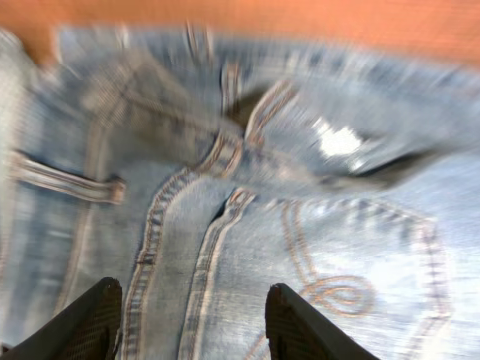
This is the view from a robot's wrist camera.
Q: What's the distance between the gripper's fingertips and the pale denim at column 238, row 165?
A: 12.3 centimeters.
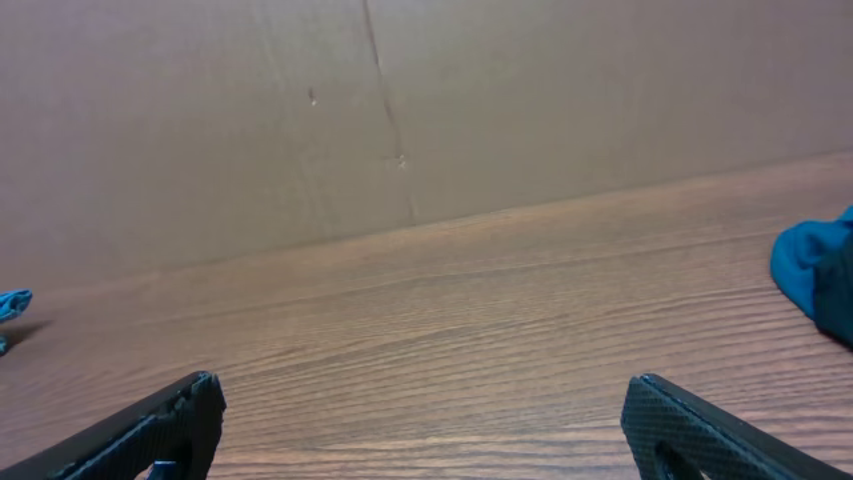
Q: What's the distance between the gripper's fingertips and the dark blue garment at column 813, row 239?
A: 43.7 centimeters.
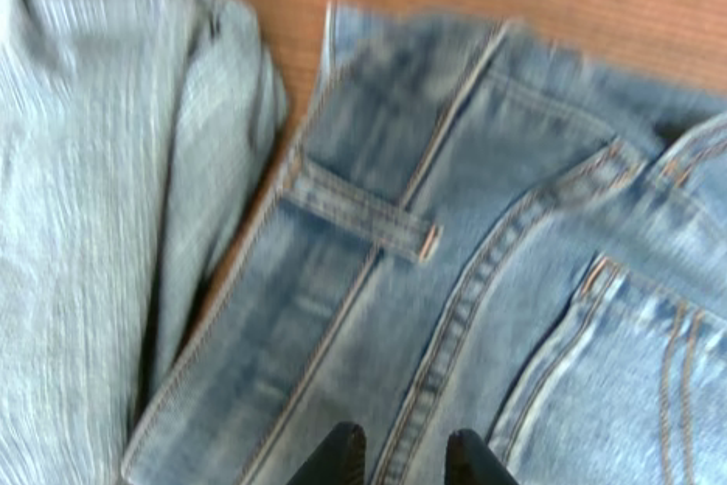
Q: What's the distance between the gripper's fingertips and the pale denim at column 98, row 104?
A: 14.3 centimeters.
